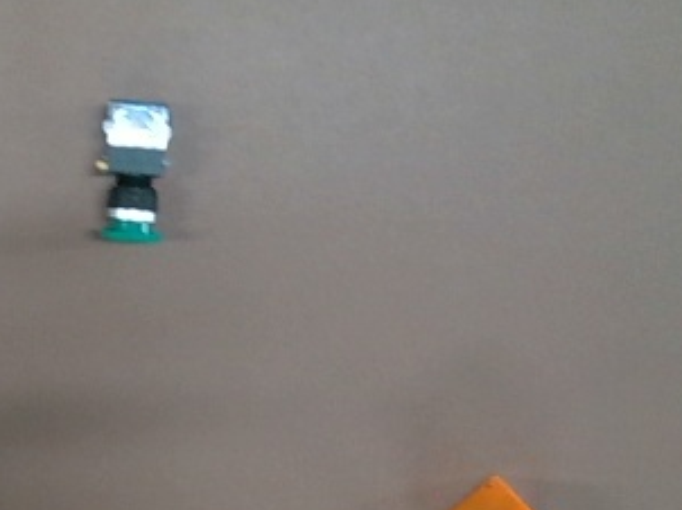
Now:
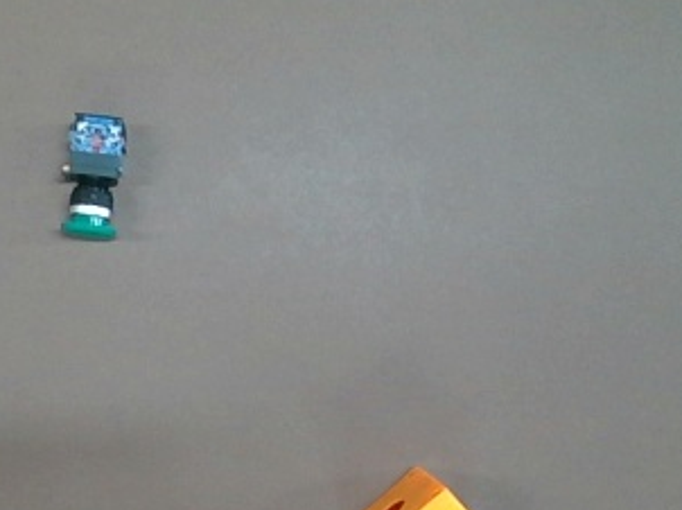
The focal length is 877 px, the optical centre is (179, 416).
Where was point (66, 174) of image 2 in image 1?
[102, 171]
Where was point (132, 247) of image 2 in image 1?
[177, 246]
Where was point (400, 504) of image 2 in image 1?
out of view
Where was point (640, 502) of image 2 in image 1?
out of view
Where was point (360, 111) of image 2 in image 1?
[442, 81]
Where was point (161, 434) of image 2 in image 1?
[216, 452]
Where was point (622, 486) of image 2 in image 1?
out of view
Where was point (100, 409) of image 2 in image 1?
[148, 428]
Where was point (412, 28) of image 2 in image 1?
out of view
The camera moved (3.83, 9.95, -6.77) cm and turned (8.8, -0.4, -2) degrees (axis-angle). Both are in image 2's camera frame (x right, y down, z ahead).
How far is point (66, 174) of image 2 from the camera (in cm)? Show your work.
Same point in image 1: (102, 171)
Lens distortion: small
Corrected for the turn = (102, 171) rotated by (-8.8, 0.4, 2) degrees = (116, 309)
Disparity in y = 309 − 174 = 135 px
Pixels from centre = 309 − 416 = -107 px
Depth = (focal length × move down − pixels from centre × move ahead) ÷ disparity = (877 × 9.95 − (-107) × (-6.77)) ÷ 135 = (8726.15 − 724.39) ÷ 135 = 8001.76 ÷ 135 = 59.3 cm
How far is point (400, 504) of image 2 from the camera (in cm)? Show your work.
Same point in image 1: out of view, so can't triangulate
Depth ≈ 59.9 cm
